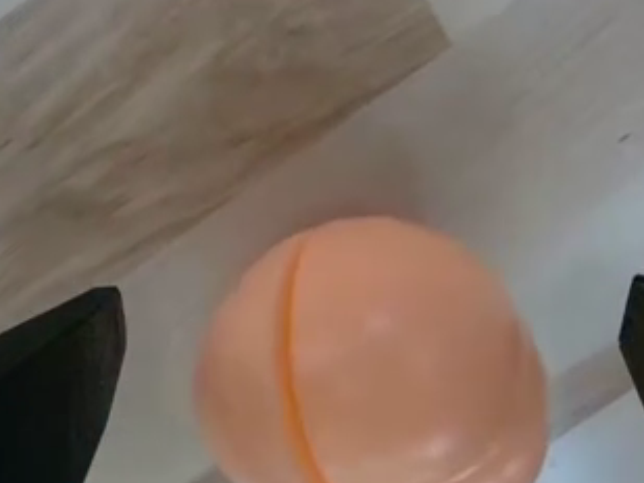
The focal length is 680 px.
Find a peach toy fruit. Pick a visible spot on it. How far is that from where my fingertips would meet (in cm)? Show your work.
Where the fingertips would meet: pixel (369, 314), depth ≈ 11.0 cm
Peach toy fruit: pixel (376, 377), depth ≈ 8.9 cm
Forward = object depth − fingertip depth = 8.9 − 11.0 = -2.1 cm
Right of the fingertips ≈ -0.1 cm
Down from the fingertips ≈ 0.5 cm
Distance = √(forward² + right² + down²) = √((-2.1)² + (-0.1)² + 0.5²) = 2.2 cm
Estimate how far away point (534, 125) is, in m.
0.125
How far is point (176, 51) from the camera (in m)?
0.112
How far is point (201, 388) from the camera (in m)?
0.100
